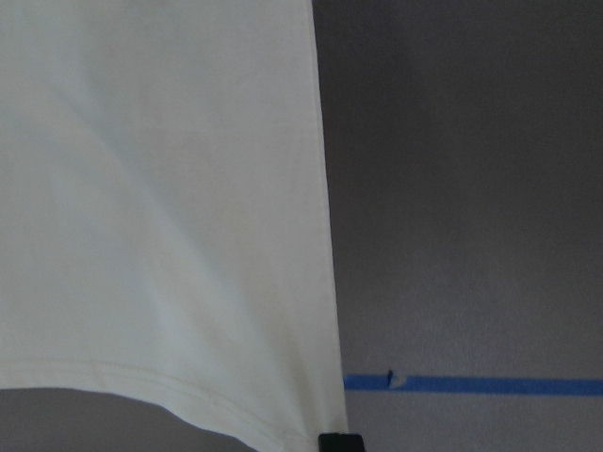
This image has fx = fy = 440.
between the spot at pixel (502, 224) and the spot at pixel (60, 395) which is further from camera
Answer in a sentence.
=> In this photo, of the spot at pixel (502, 224) and the spot at pixel (60, 395), the more distant one is the spot at pixel (60, 395).
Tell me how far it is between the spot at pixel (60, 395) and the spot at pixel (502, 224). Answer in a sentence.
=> The real-world distance between the spot at pixel (60, 395) and the spot at pixel (502, 224) is approximately 263 mm.
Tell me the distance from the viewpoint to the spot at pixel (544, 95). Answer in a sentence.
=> Measured from the camera, the spot at pixel (544, 95) is 191 mm away.
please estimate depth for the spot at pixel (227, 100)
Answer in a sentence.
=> The spot at pixel (227, 100) appears at a camera distance of 199 mm.
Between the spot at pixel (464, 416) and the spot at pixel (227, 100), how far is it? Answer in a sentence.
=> A straight line from the spot at pixel (227, 100) to the spot at pixel (464, 416) would be 207 mm long.
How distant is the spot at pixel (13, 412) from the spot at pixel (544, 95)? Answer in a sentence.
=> Measured in 3D, the distance from the spot at pixel (544, 95) to the spot at pixel (13, 412) is 339 mm.
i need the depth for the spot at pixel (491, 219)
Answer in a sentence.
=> Relative to the camera, the spot at pixel (491, 219) sits at a depth of 208 mm.
